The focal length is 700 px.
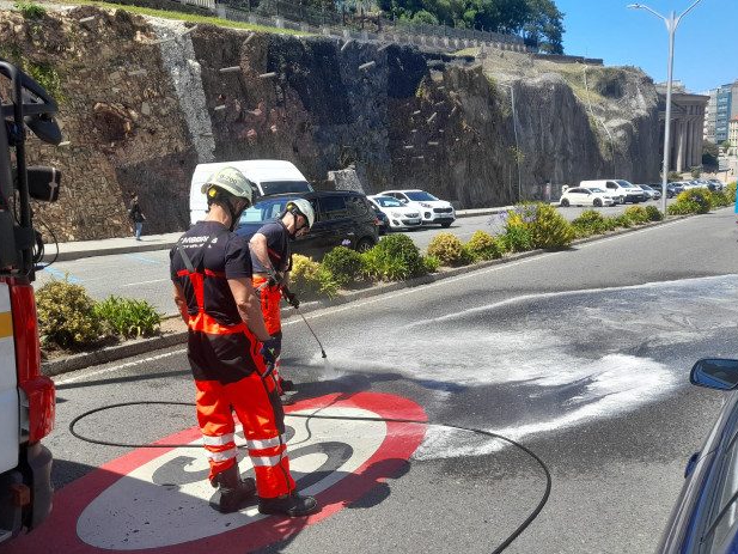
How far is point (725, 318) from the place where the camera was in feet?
31.1

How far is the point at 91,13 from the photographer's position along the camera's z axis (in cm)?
2643

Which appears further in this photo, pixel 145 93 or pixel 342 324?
pixel 145 93

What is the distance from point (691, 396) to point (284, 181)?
1453 cm

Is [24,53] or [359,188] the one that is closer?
[24,53]

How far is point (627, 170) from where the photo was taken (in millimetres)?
76831

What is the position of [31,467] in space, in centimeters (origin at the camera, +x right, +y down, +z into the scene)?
(-153, 86, 310)

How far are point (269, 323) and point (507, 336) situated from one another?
3.98 m

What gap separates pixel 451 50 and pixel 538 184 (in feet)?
63.3

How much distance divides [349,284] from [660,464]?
8.12m

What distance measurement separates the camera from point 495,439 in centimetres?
522

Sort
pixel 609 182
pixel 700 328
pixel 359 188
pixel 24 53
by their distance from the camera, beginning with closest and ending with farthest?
pixel 700 328 → pixel 24 53 → pixel 359 188 → pixel 609 182

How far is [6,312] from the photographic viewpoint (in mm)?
2986

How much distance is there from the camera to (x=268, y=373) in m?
3.94

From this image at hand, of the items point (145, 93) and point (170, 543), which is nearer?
point (170, 543)

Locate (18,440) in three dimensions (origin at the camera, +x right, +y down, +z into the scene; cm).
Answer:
(-157, 73, 306)

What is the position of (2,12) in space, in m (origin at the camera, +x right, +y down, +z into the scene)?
(-12.83, -9.27, 23.96)

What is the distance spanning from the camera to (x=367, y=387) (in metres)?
6.75

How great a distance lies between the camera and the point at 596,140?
70010mm

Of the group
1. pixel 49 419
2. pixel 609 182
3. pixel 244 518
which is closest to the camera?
pixel 49 419

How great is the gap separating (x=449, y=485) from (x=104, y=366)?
4607 mm

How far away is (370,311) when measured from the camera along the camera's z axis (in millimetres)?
10827

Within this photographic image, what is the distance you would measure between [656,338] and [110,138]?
23435 millimetres
